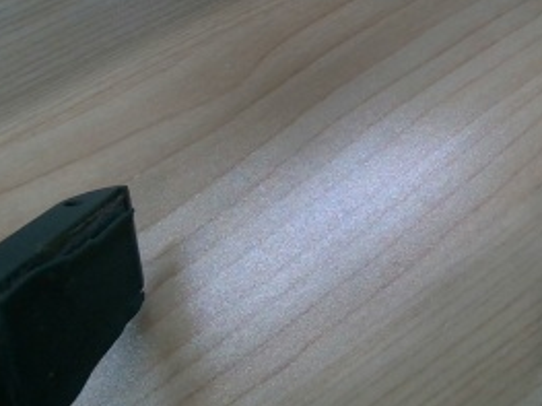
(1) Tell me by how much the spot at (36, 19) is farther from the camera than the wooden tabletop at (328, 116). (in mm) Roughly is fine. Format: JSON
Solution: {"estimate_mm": 23}
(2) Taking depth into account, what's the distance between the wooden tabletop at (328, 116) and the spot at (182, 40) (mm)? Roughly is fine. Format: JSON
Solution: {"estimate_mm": 50}
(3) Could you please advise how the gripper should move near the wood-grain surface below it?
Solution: It should move slowly and avoid pressing or dragging its tip along the surface, so that it doesn't leave scratches.
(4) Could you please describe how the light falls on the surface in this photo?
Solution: There is a bright, whitish patch of reflected light across the middle and right, while the top left corner is darker.
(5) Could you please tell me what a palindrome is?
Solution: A palindrome is a word or phrase that reads the same forwards and backwards, such as "level".
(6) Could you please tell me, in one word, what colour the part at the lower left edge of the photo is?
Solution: Black.
